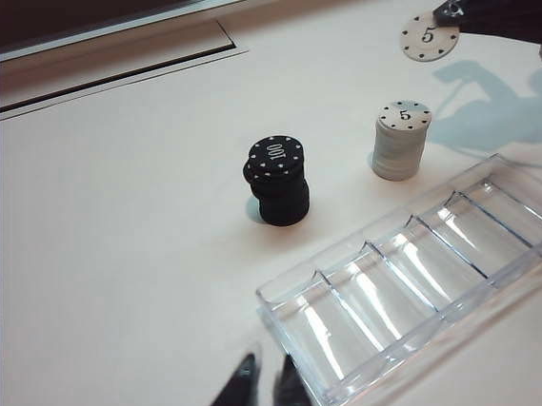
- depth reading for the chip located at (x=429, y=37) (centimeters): 28
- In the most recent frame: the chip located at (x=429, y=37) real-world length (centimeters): 4
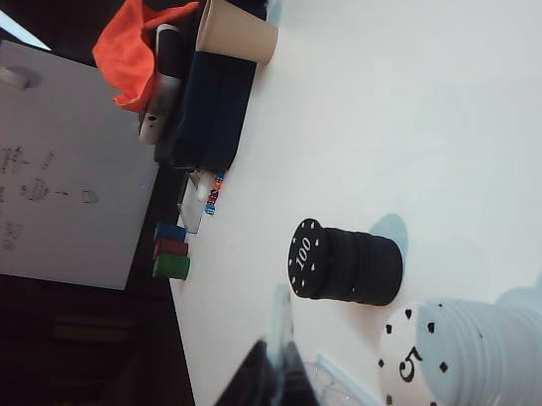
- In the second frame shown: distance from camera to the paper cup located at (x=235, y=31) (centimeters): 57
